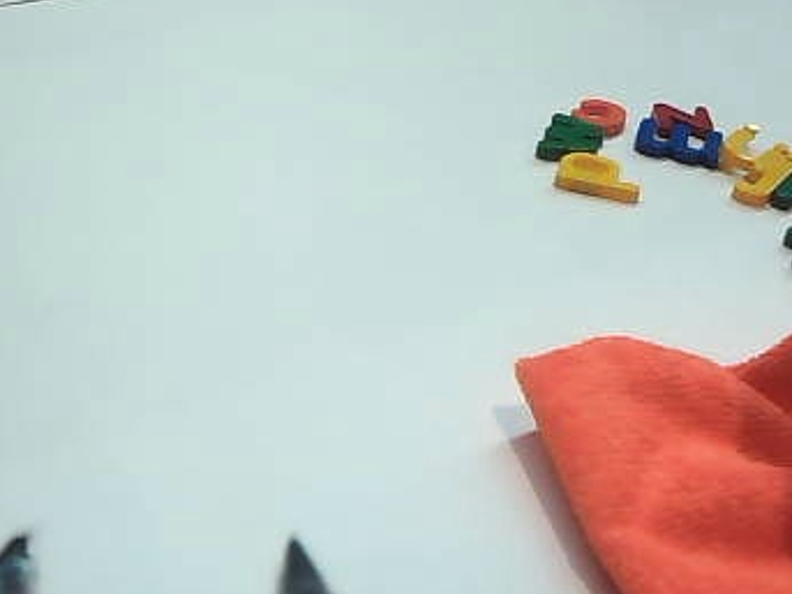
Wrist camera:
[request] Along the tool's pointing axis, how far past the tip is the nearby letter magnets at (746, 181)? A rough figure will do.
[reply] 30 cm
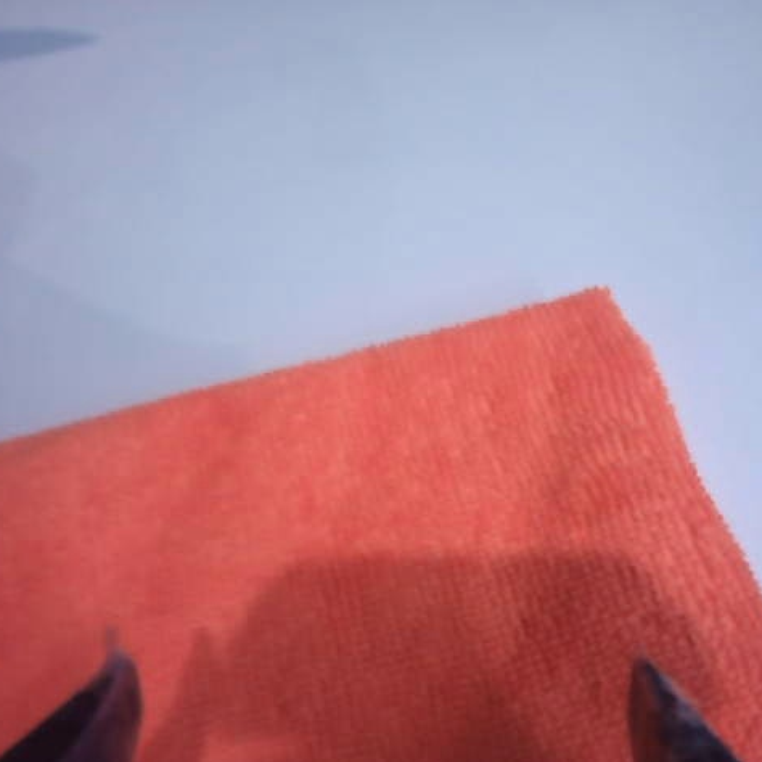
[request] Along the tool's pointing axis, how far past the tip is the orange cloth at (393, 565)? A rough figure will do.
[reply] 4 cm
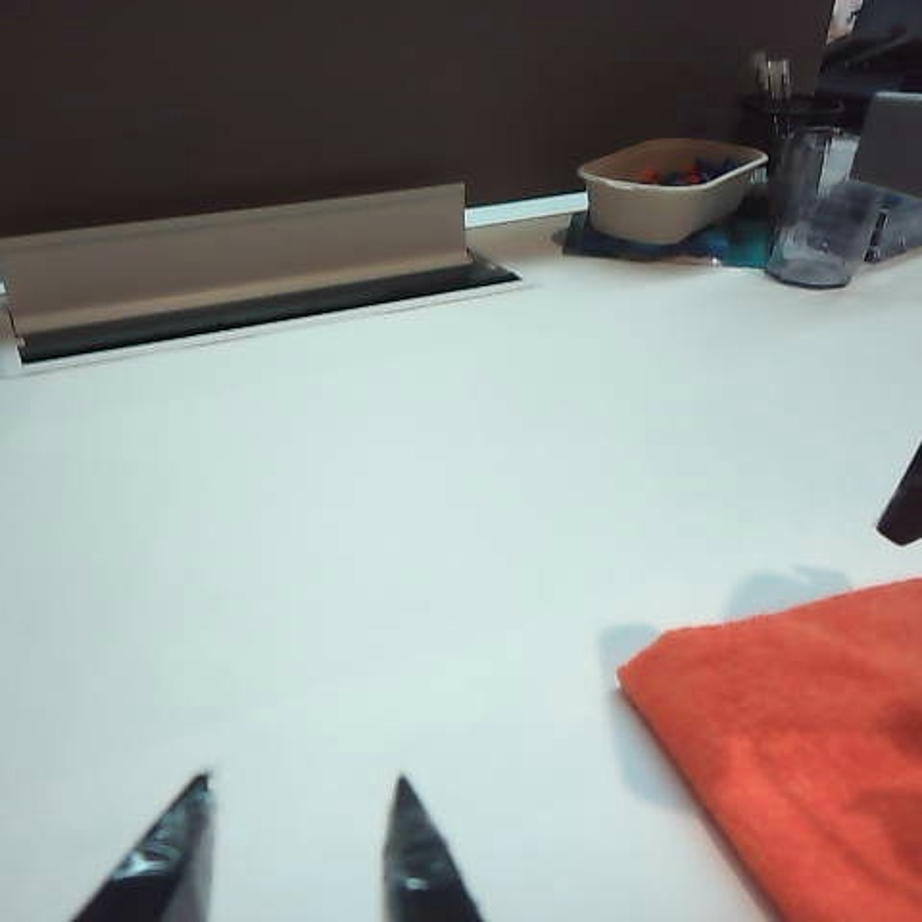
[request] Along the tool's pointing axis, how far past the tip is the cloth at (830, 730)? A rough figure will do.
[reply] 14 cm
